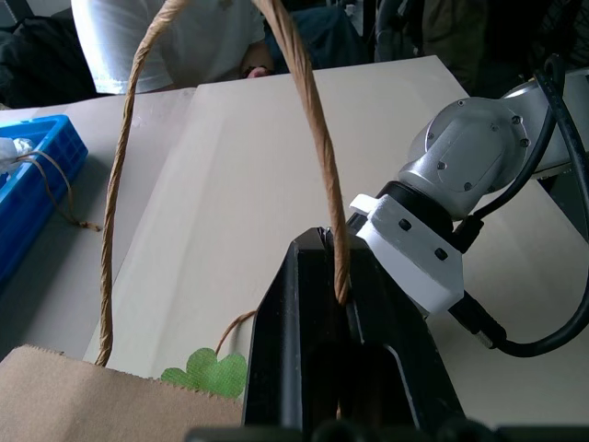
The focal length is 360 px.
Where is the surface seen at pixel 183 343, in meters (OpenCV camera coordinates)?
(-0.076, 0.083, 0.249)

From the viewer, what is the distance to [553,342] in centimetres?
15.2

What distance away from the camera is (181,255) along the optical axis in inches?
12.28

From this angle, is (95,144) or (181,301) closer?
(181,301)

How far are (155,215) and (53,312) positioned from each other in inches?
4.66

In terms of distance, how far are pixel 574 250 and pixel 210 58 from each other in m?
0.771

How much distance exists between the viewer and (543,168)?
0.642ft

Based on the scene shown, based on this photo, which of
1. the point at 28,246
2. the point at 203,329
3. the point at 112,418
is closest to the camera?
the point at 112,418

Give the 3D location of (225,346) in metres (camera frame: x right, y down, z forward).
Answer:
(-0.045, 0.082, 0.242)

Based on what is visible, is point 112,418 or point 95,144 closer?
point 112,418

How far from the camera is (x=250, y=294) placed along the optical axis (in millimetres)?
274

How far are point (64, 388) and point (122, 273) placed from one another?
211 mm

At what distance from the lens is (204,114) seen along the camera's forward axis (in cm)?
49.9

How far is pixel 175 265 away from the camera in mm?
304

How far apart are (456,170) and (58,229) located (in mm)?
363

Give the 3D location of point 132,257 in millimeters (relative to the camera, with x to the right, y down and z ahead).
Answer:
(-142, 30, 318)

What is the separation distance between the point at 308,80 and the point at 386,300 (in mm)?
40

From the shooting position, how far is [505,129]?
191mm

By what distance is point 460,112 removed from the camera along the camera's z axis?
196 millimetres

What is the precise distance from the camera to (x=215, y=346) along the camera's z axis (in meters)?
0.243

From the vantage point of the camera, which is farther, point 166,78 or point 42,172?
point 166,78

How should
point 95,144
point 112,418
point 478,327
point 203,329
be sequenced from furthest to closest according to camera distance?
1. point 95,144
2. point 203,329
3. point 478,327
4. point 112,418

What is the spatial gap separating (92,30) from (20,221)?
0.489 metres
